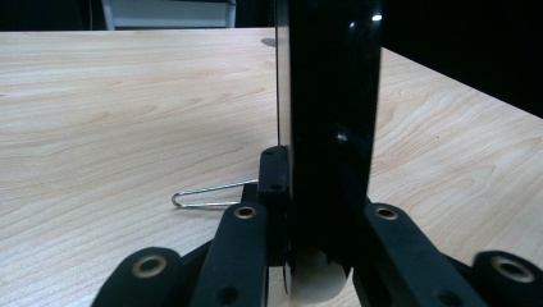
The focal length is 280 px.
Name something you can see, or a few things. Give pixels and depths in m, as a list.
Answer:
- table (96, 96): 0.277 m

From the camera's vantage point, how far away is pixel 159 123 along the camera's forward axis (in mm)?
259

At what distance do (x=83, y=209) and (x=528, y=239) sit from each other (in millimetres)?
326

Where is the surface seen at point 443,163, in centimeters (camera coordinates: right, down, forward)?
(17.7, 0.9, 28.4)

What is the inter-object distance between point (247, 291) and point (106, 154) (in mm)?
209

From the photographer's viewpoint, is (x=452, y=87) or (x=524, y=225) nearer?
(x=524, y=225)

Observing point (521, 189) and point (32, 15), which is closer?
point (521, 189)

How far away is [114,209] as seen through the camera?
0.591ft

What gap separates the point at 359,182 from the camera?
6.0cm

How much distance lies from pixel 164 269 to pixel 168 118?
0.231 meters

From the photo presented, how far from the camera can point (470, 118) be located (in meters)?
0.382

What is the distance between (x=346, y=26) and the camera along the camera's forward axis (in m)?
0.049

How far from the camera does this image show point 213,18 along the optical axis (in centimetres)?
182.3

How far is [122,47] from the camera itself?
1.240ft

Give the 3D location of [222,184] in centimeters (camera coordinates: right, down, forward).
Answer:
(-3.8, 2.4, 21.2)

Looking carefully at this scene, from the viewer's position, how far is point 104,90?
289 mm

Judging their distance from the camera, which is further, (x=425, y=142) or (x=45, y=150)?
(x=425, y=142)

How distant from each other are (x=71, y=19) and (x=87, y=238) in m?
1.563
